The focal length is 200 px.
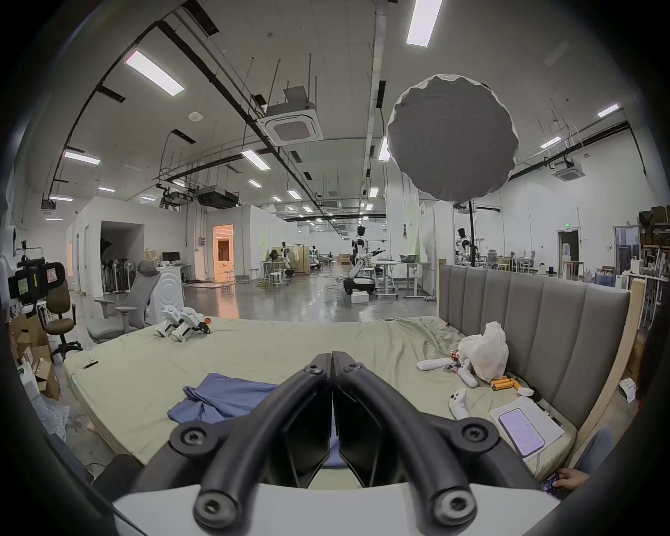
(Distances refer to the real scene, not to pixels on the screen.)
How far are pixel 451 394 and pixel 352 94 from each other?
616.8cm

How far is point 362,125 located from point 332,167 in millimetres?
2827

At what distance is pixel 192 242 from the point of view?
6.550 meters

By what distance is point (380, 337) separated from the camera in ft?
3.165

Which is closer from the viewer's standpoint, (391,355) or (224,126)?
(391,355)

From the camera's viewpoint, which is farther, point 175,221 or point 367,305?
point 175,221

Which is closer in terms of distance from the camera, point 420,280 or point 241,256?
point 420,280

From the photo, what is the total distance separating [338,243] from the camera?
8.350 meters

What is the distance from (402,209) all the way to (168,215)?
8.813 m

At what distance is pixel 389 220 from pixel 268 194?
513.9 centimetres

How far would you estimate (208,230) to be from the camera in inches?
272.32

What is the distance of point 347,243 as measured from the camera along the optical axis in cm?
837.4

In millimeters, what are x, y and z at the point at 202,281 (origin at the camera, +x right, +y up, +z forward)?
(-5165, -518, 6582)

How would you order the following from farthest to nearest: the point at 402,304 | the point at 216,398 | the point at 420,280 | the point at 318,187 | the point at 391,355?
the point at 318,187 → the point at 420,280 → the point at 402,304 → the point at 391,355 → the point at 216,398

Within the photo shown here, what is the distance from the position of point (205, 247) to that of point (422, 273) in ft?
25.582

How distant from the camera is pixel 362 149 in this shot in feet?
21.592

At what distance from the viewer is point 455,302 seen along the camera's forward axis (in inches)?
37.43

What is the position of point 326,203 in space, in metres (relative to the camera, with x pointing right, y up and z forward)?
(-0.399, 2.798, 8.265)

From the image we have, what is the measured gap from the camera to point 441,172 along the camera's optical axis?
1.057 metres

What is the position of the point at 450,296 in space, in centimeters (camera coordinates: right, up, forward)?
(66.1, -15.9, 101.2)

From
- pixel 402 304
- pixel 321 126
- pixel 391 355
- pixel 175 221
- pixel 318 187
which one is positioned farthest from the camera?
pixel 318 187

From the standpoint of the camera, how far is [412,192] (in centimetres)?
595.0

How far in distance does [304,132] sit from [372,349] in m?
3.832
